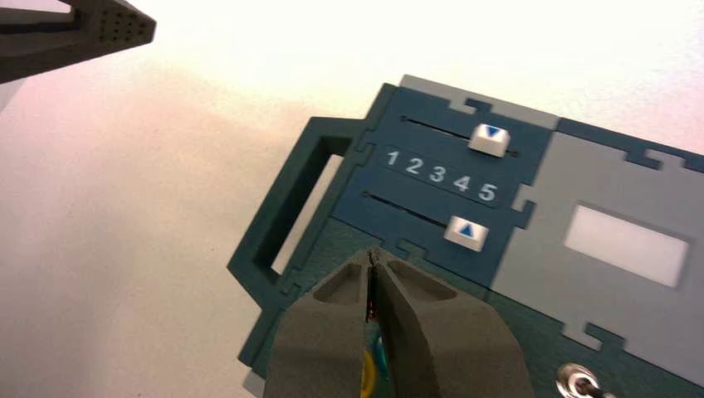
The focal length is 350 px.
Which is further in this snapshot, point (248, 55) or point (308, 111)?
point (248, 55)

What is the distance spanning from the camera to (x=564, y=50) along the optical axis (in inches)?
12.23

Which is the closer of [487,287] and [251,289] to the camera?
[487,287]

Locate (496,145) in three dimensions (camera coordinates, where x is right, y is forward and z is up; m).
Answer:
(0.081, 0.196, 0.029)

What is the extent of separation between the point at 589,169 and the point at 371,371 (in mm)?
159

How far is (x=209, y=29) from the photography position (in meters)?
0.431

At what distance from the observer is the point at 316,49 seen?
37.9 cm

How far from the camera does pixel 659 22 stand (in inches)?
11.75

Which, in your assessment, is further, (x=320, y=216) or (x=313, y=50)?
(x=313, y=50)

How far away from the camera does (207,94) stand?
0.395 metres

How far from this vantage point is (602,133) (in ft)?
0.643

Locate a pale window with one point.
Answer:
(627, 245)

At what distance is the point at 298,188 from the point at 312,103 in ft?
0.494

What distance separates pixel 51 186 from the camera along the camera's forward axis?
408 millimetres

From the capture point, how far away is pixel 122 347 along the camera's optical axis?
31.8cm

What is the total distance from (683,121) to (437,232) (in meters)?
0.230

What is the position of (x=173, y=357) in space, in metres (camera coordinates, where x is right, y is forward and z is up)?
(-0.153, 0.304, -0.140)

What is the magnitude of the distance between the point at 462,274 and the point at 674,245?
10.2 centimetres
